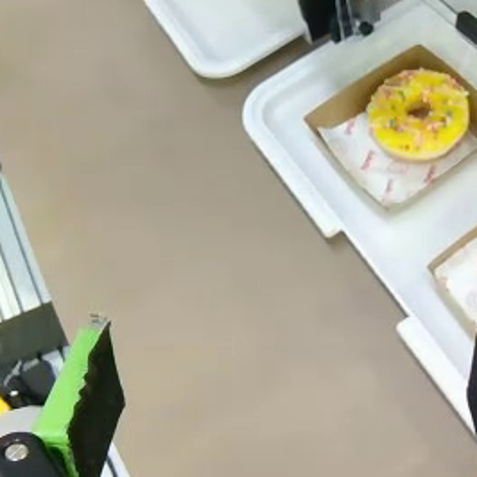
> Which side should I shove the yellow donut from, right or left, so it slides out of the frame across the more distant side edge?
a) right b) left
a
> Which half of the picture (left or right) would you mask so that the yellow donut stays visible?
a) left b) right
a
